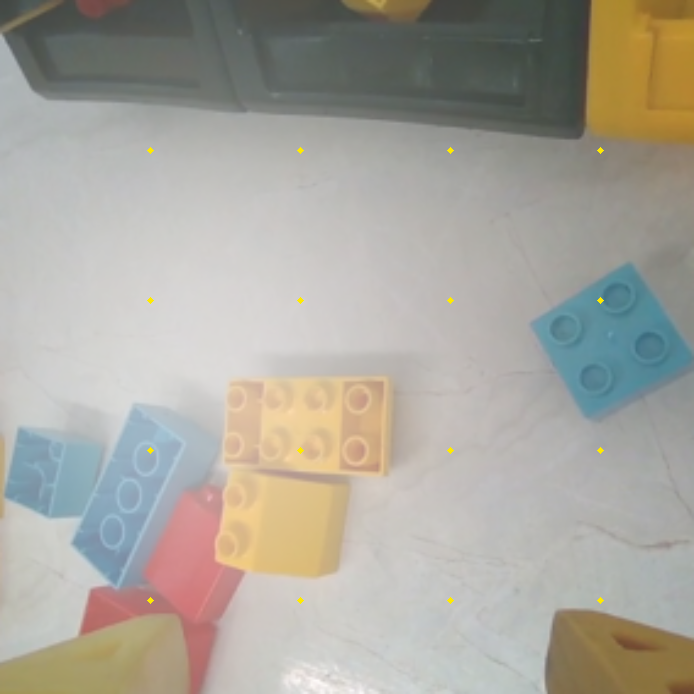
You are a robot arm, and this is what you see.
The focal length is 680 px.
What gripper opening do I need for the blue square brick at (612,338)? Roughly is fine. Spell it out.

Three centimetres

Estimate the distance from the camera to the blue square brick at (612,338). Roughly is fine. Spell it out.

Eighteen centimetres

